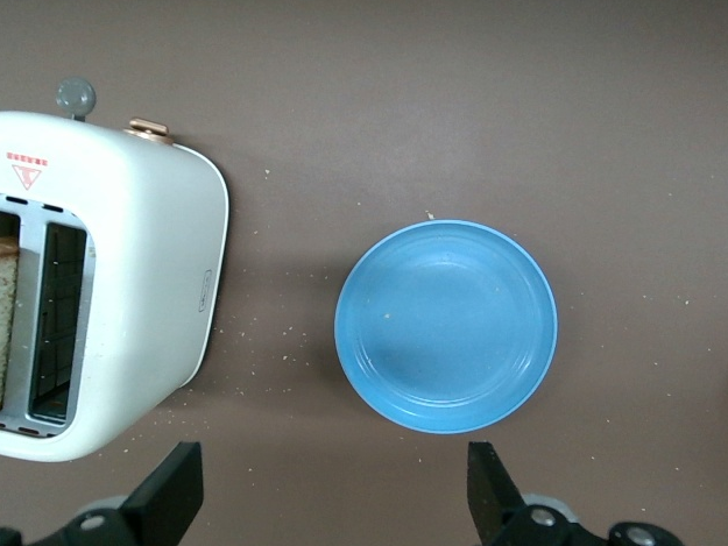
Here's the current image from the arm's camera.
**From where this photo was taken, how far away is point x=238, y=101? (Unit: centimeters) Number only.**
40.9

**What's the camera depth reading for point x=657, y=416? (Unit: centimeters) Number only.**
43.3

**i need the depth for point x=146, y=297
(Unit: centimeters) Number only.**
29.3

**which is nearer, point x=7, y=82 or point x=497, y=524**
point x=497, y=524

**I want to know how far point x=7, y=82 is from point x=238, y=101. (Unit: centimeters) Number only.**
21.5

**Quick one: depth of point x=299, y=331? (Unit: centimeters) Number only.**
43.7

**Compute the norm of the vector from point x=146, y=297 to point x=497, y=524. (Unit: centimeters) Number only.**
25.6

